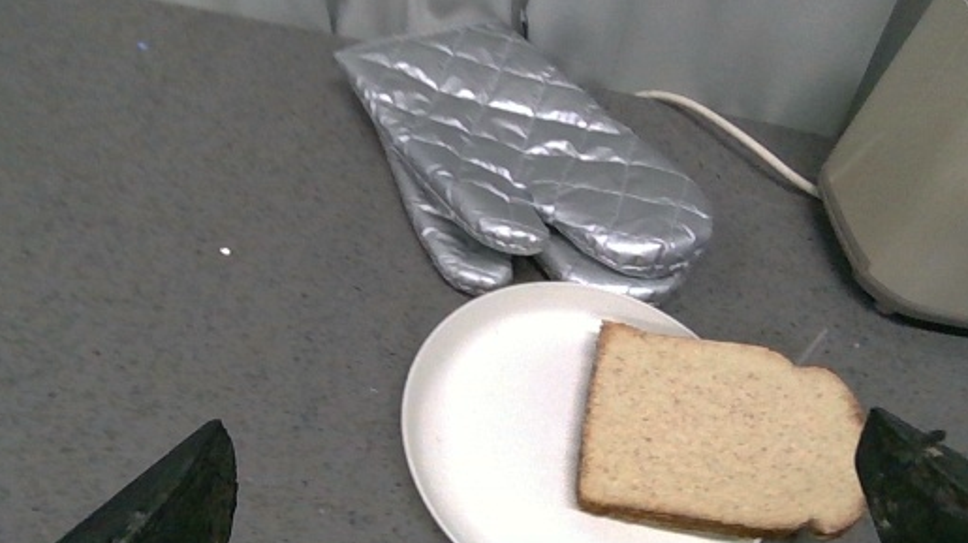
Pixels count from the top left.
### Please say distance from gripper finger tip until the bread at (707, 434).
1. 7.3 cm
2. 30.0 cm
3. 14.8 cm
2

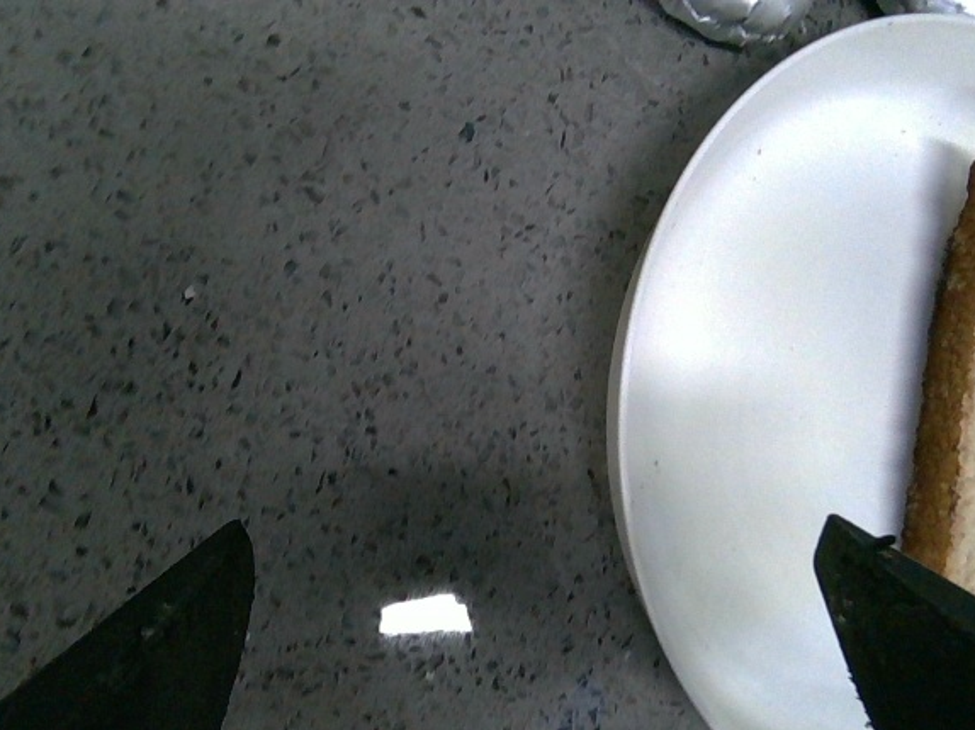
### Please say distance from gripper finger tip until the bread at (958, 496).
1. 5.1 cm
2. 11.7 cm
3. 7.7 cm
2

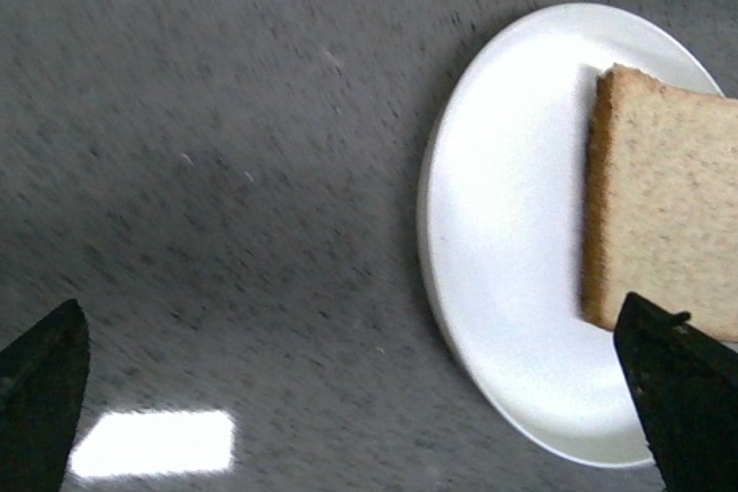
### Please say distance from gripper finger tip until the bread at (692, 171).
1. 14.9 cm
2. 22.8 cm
2

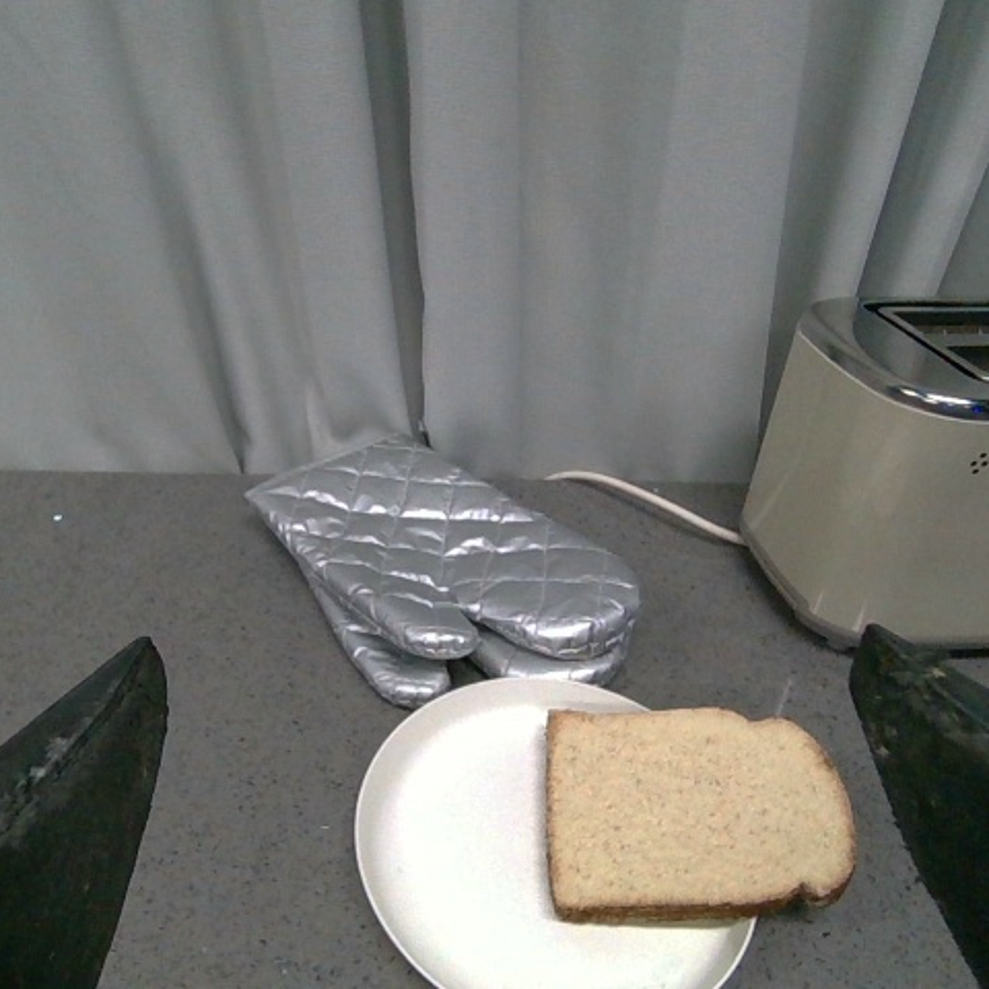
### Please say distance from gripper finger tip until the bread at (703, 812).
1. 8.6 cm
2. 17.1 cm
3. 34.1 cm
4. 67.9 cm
3

